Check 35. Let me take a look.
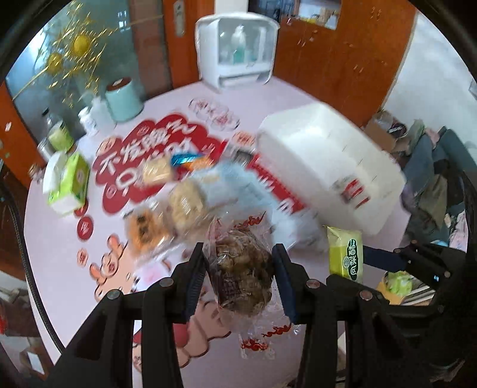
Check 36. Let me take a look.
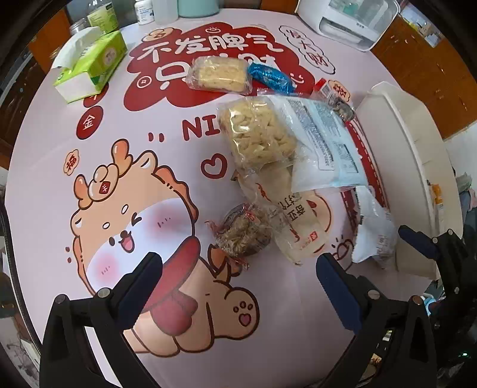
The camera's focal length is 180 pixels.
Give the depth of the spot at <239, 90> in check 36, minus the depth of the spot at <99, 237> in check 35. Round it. -0.08 m
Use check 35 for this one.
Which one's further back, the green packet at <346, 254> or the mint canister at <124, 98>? The mint canister
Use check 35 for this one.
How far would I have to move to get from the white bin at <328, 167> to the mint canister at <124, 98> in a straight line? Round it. Around 0.62 m
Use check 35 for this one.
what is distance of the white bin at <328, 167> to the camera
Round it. Around 0.41 m
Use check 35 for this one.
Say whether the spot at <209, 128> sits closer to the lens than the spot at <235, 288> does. No
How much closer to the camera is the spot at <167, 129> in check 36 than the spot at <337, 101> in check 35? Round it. 1.31 m
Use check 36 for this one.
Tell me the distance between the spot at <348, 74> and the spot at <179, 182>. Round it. Around 0.43 m
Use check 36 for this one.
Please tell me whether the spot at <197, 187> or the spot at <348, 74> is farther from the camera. The spot at <348, 74>
